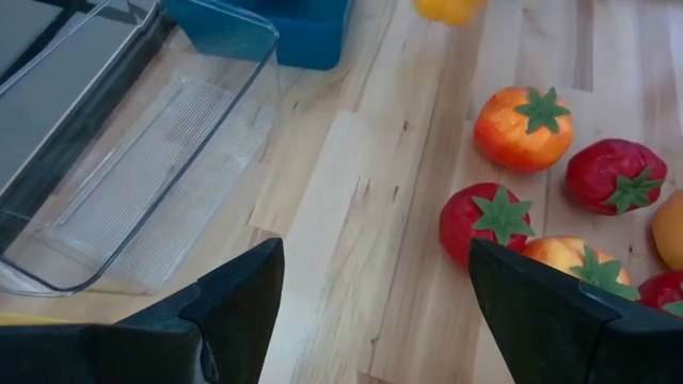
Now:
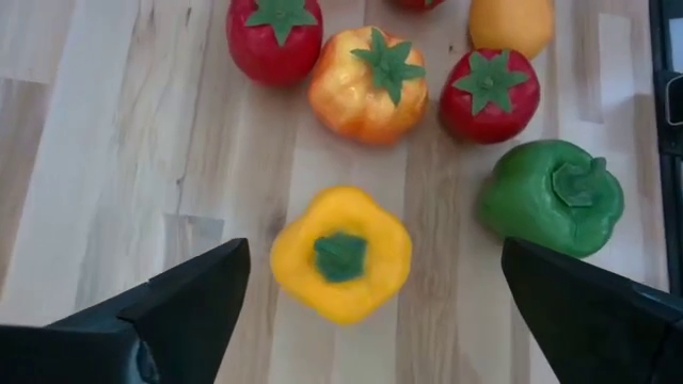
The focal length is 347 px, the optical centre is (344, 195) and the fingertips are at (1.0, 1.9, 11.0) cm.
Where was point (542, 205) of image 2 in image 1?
out of view
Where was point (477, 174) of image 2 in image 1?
out of view
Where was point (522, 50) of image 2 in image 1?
out of view
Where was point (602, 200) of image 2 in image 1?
out of view
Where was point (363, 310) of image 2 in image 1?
out of view
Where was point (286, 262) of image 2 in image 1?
out of view
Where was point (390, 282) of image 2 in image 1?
out of view
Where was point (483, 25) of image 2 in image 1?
[678, 241]
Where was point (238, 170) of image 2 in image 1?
[427, 340]
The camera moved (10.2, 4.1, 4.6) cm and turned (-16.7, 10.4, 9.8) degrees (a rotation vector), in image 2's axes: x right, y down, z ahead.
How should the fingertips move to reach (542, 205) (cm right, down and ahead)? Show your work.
Same point in image 1: out of view, so can't triangulate
Estimated depth: about 20.4 cm
Right of the camera = (x - centre x) * depth / focal length = (542 - 344) * 20.4 / 347 = 11.6 cm
Down from the camera = (y - centre y) * depth / focal length = (205 - 195) * 20.4 / 347 = 0.6 cm
From the fingertips = (right, down, depth) - fingertips = (11.6, 0.6, 20.4) - (1.0, 1.9, 11.0) = (10.6, -1.3, 9.4) cm
If I closed now, would that point be between the fingertips? no
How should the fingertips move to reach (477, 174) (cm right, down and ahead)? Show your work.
Same point in image 1: out of view, so can't triangulate
Estimated depth: about 27.9 cm
Right of the camera = (x - centre x) * depth / focal length = (477 - 344) * 27.9 / 347 = 10.7 cm
Down from the camera = (y - centre y) * depth / focal length = (174 - 195) * 27.9 / 347 = -1.7 cm
From the fingertips = (right, down, depth) - fingertips = (10.7, -1.7, 27.9) - (1.0, 1.9, 11.0) = (9.7, -3.6, 16.9) cm
If I closed now, would that point be between the fingertips? no
